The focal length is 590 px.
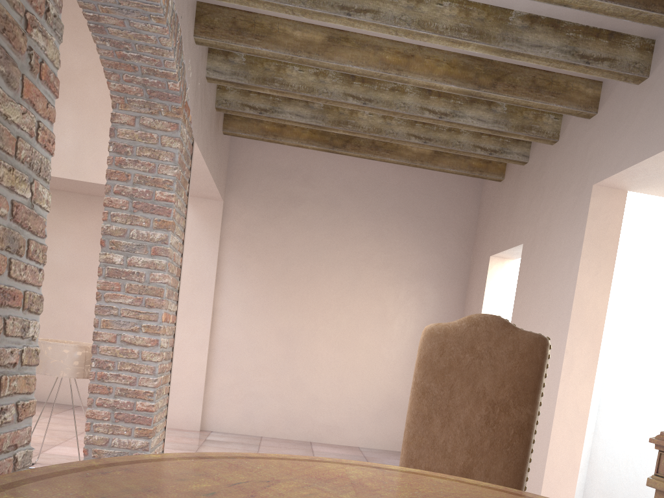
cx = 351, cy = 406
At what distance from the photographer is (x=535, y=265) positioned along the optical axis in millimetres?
4425

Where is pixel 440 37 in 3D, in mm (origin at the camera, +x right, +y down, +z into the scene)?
(466, -1932, 3085)

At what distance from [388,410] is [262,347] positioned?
57.0 inches

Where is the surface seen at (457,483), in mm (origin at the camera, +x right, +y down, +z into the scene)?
(274, 201, 1527)

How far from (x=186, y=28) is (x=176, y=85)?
320 millimetres

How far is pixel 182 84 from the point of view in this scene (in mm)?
3296

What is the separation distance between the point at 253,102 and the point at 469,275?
2.67 meters

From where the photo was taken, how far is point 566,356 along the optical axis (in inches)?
150

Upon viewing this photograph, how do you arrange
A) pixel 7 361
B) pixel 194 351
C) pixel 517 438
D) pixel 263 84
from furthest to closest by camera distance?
1. pixel 194 351
2. pixel 263 84
3. pixel 517 438
4. pixel 7 361

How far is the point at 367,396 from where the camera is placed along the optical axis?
608cm

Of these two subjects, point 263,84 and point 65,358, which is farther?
point 263,84

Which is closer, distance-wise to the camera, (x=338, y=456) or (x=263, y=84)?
(x=263, y=84)

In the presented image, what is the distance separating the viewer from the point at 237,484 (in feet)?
4.06

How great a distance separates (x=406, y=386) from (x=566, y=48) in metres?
3.47

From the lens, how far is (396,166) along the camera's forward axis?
5832 millimetres

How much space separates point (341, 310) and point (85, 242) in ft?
9.29

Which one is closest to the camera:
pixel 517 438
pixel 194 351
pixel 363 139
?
pixel 517 438

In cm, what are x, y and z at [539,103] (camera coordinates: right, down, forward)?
(118, -190, 370)

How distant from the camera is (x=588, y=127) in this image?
3.84m

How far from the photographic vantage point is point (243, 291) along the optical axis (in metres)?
5.81

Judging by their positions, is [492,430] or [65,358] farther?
[65,358]

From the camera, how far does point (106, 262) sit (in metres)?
3.44

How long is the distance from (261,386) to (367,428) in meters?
1.17
